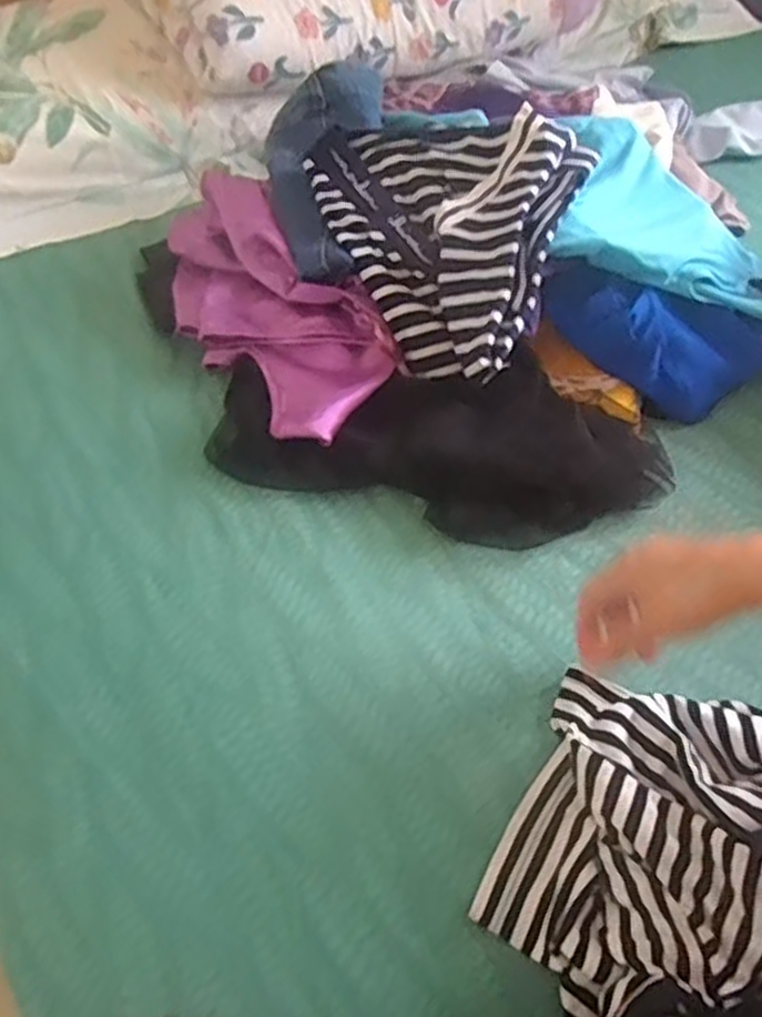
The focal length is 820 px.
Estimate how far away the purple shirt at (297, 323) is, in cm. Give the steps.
Edges: (179, 215), (360, 405)
Physical span ~ 23.6 cm
Span in pixels = sqrt((360 - 179)**2 + (405 - 215)**2) = 262 px
Distance from the camera = focal length * physical span / span in pixels = 820 * 23.6 / 262 = 73.9 cm
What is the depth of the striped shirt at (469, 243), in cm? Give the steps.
Edges: (302, 162), (598, 162)
Physical span ~ 26.1 cm
Span in pixels = 598 - 302 = 296 px
Distance from the camera = focal length * physical span / span in pixels = 820 * 26.1 / 296 = 72.3 cm
